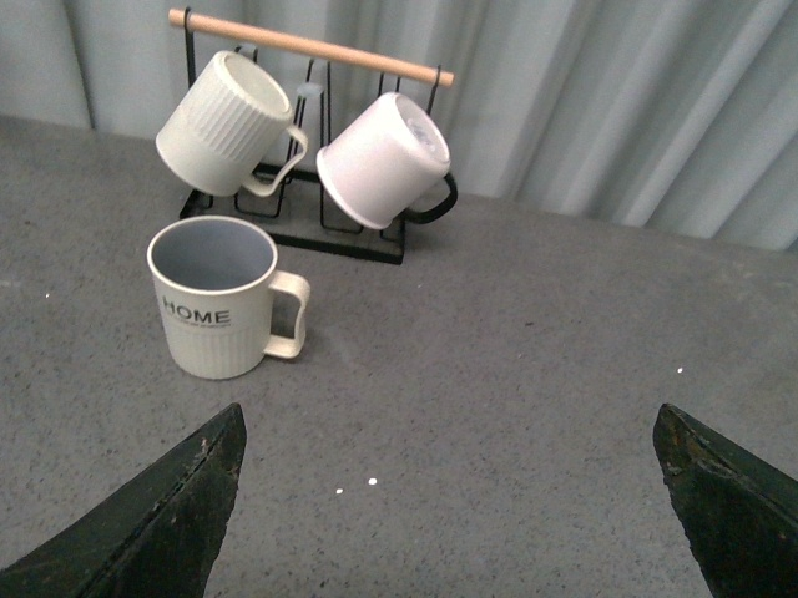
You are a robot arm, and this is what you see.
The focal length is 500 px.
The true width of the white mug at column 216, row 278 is 0.09 metres.
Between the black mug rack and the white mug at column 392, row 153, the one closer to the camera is the white mug.
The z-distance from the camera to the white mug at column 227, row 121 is 0.39 metres.
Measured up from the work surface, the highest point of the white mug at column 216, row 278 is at 0.09 metres.
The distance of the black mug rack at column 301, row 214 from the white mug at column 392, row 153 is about 0.17 metres.
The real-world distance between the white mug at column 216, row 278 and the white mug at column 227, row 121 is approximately 0.13 metres.
